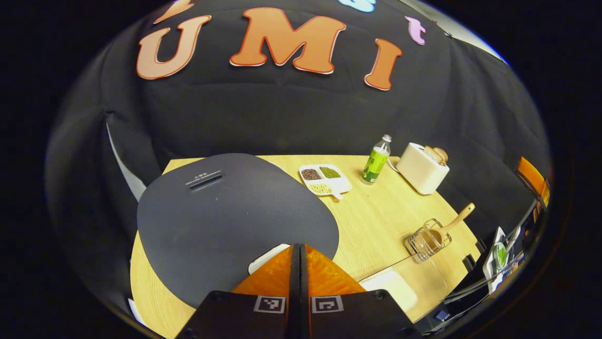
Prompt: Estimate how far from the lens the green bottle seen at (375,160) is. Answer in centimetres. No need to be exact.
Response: 53

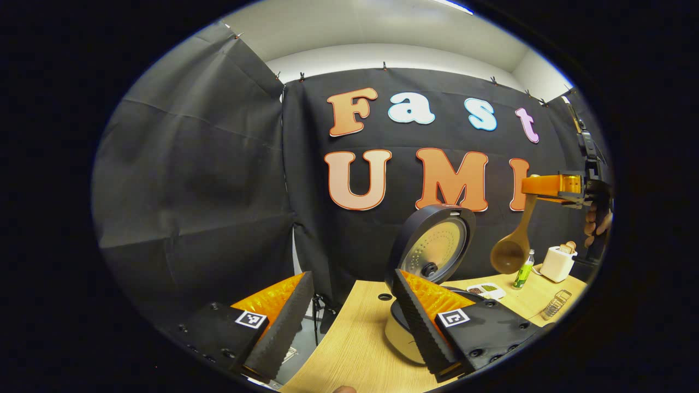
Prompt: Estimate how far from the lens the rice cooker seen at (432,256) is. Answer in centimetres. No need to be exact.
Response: 35

